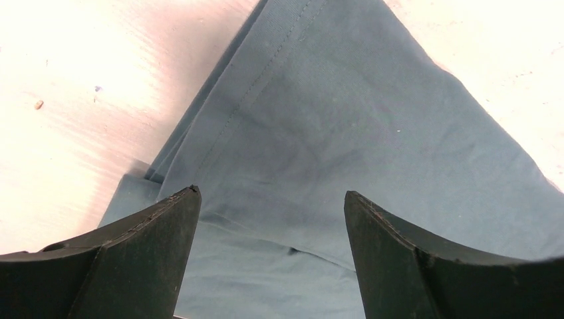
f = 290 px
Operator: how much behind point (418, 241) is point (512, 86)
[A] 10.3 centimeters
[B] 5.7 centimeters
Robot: [A] 10.3 centimeters
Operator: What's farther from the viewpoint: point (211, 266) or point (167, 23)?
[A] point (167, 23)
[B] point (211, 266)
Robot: [B] point (211, 266)
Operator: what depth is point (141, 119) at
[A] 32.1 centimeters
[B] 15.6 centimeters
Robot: [B] 15.6 centimeters
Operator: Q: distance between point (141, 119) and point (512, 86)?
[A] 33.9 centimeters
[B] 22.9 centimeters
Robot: [B] 22.9 centimeters
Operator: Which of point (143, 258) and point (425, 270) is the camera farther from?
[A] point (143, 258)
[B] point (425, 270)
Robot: [A] point (143, 258)
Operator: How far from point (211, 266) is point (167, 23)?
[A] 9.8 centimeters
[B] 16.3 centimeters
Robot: [B] 16.3 centimeters
